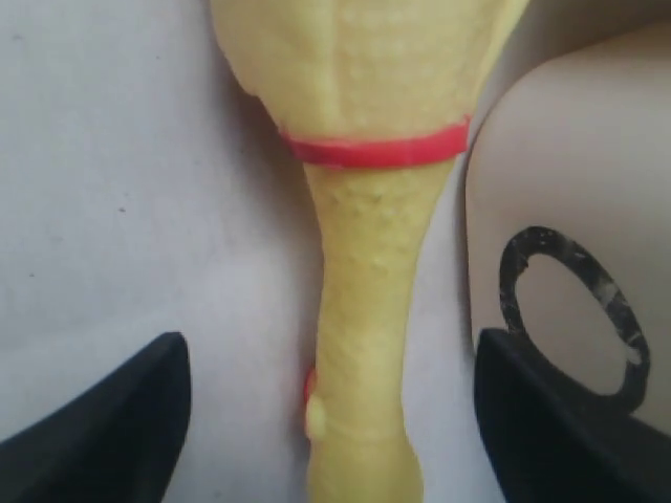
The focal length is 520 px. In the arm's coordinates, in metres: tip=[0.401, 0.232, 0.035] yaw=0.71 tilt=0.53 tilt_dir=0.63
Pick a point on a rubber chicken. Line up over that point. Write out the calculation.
Rubber chicken: at (369, 84)
Going straight down, the gripper lands at: (242, 270)
Offset right in the image ≈ 0.010 m
Offset up in the image ≈ 0.064 m
Image right, in the arm's axes = (cos(yaw), sin(yaw)) = (cos(0.71), sin(0.71)) = (0.758, 0.652)
Image up, in the arm's axes = (-sin(yaw), cos(yaw)) = (-0.652, 0.758)
Move = offset right · image right + offset up · image up = 0.010 · (0.758, 0.652) + 0.064 · (-0.652, 0.758) = (-0.034, 0.055) m
Target = tip + move = (0.401, 0.232) + (-0.034, 0.055) = (0.367, 0.287) m
Distance to move = √((-0.034)² + 0.055²) = 0.065 m
Lined up before the move (within 0.02 m)? 0.065 ≥ 0.02, so no
